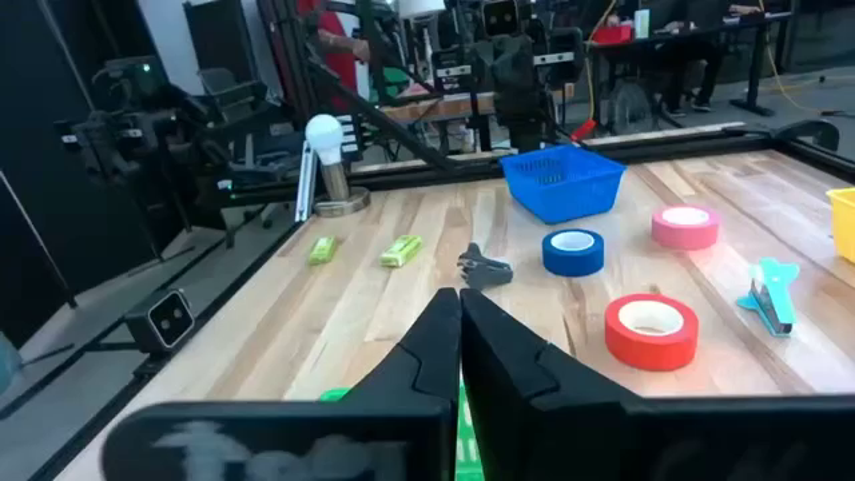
To slide the blue tape roll at (575,247) away from the centre of the photo, which side of it should I push, left or right?
left
Moving the red tape roll at (651,322) away from the photo's centre by pushing: which side is the pusher on, right or left?
left
Left or right: which direction should I push the red tape roll at (651,322) to widen its gap from the photo's centre line?
right
